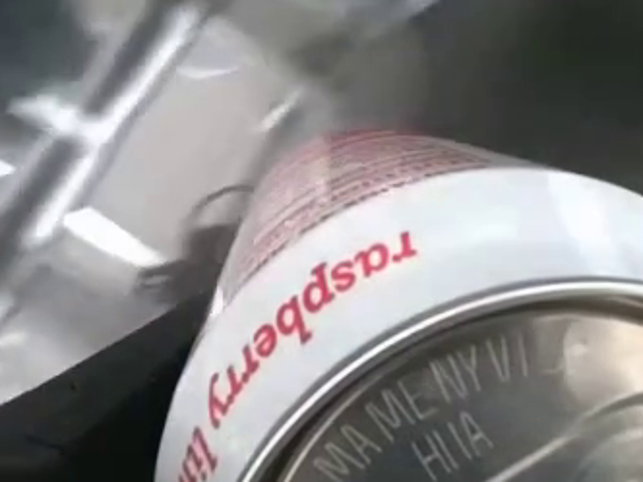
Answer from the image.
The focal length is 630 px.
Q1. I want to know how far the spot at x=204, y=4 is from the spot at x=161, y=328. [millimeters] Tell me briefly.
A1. The Euclidean distance from the spot at x=204, y=4 to the spot at x=161, y=328 measures 276 mm.

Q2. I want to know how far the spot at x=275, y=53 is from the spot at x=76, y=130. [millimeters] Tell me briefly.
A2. The Euclidean distance from the spot at x=275, y=53 to the spot at x=76, y=130 measures 108 mm.

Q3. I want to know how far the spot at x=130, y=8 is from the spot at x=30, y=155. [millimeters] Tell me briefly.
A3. The Euclidean distance from the spot at x=130, y=8 to the spot at x=30, y=155 measures 89 mm.

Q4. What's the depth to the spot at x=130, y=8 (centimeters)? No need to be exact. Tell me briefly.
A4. The distance between the lens and the spot at x=130, y=8 is 32 cm.

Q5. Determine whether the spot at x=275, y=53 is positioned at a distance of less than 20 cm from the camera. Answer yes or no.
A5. no

